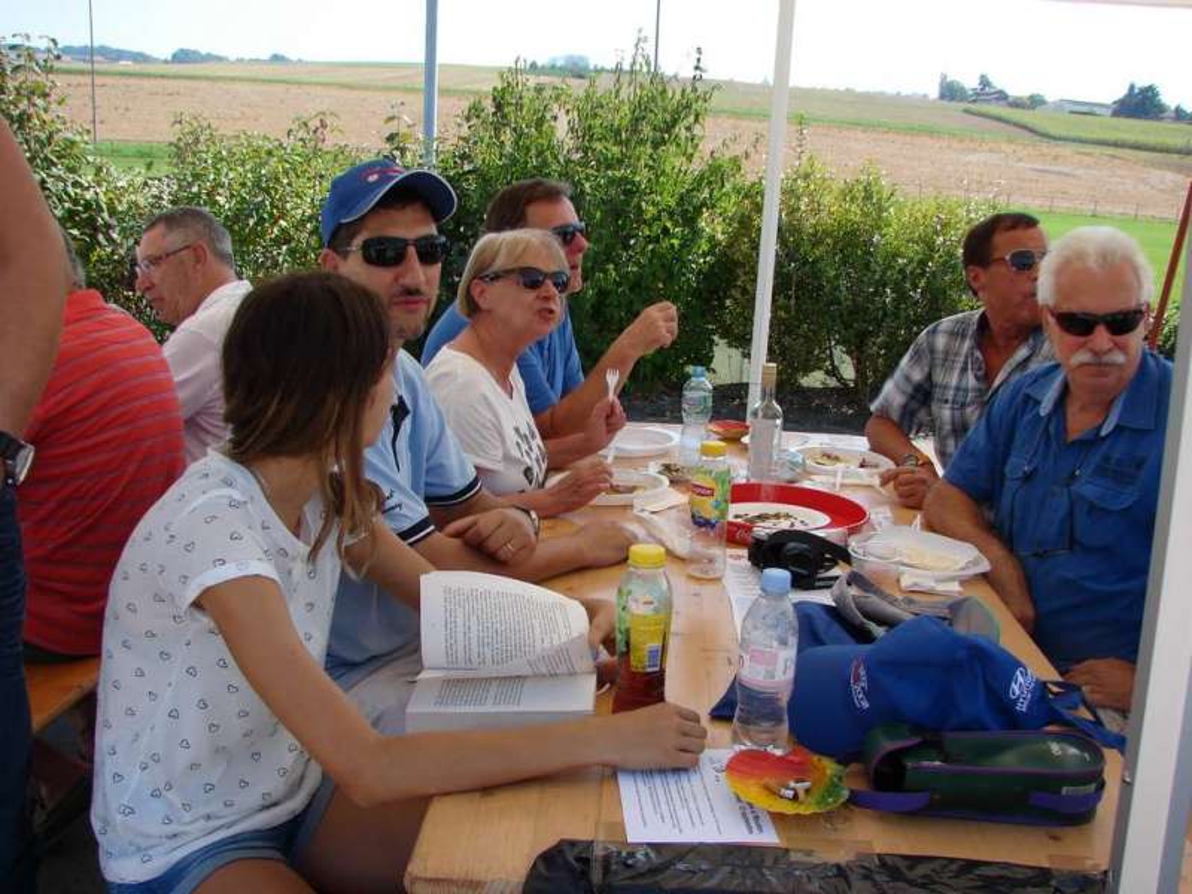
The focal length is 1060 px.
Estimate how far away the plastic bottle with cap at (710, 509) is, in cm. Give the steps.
Edges: (714, 439), (704, 579)
True size ≈ 30.1 cm
Apparent size = √((714 − 704)² + (579 − 439)²) = 140 px
Distance = focal length × true size ÷ apparent size = 1060 × 30.1 ÷ 140 = 227.9 cm
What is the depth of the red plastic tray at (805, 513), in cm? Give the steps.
Edges: (728, 513), (868, 513)
True size ≈ 37.8 cm
Apparent size = 868 − 728 = 140 px
Distance = focal length × true size ÷ apparent size = 1060 × 37.8 ÷ 140 = 286.2 cm
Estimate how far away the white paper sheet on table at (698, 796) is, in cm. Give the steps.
Edges: (622, 820), (772, 820)
True size ≈ 19.1 cm
Apparent size = 772 − 622 = 150 px
Distance = focal length × true size ÷ apparent size = 1060 × 19.1 ÷ 150 = 135.0 cm
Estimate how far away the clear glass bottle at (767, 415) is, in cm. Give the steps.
Edges: (769, 362), (764, 482)
True size ≈ 34.5 cm
Apparent size = √((769 − 764)² + (482 − 362)²) = 120 px
Distance = focal length × true size ÷ apparent size = 1060 × 34.5 ÷ 120 = 304.8 cm
